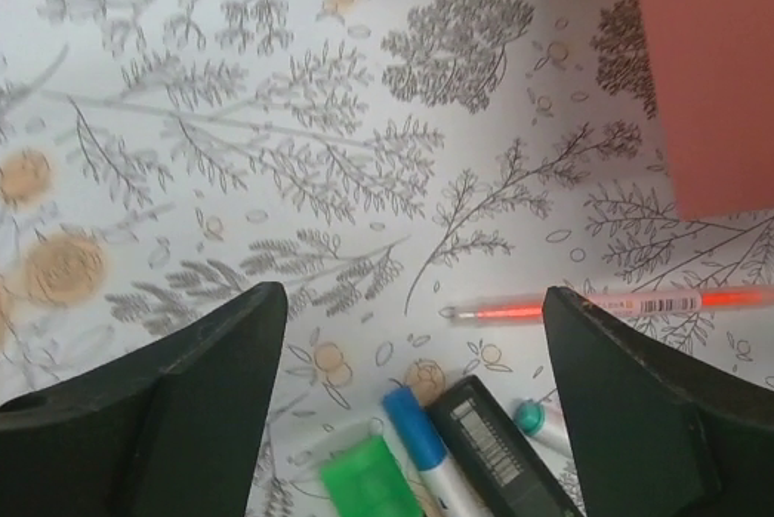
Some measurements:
The sideways correction needed to align the end effector with the blue marker located at (441, 477) is 1.0 centimetres to the right.
The scene depth at the blue marker located at (441, 477) is 21.2 centimetres.
